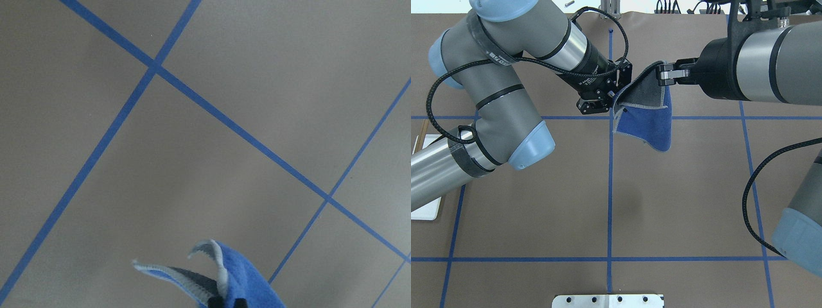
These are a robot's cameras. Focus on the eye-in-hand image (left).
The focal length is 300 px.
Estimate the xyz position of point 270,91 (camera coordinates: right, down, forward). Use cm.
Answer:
(9.2, -9.2, 42.4)

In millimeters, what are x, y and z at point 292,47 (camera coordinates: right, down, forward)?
(122, -151, 417)

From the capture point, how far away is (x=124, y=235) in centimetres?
39.9

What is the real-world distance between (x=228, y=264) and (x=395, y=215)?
634 mm

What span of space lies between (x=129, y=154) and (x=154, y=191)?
0.063 m

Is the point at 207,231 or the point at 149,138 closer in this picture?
the point at 149,138

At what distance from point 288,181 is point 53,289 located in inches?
14.76

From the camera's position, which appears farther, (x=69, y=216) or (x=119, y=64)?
(x=69, y=216)

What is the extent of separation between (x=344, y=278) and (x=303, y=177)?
31.4 cm

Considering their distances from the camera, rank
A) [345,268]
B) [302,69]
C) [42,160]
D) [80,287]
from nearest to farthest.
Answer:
[42,160] → [80,287] → [302,69] → [345,268]

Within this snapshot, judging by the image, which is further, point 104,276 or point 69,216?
point 104,276

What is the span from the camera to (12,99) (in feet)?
0.978

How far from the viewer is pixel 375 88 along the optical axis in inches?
20.12

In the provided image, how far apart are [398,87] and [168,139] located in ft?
1.429

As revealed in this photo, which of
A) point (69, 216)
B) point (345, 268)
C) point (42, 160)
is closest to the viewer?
point (42, 160)

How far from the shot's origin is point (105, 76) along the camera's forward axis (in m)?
0.328

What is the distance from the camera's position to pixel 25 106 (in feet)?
0.999

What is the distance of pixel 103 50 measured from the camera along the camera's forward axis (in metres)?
0.319

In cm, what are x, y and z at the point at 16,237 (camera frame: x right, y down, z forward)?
(-21.7, 9.4, 34.1)

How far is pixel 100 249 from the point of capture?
0.391m

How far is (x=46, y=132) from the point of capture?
0.321 m

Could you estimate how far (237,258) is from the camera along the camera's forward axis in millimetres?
205

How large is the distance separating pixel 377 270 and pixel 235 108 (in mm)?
592
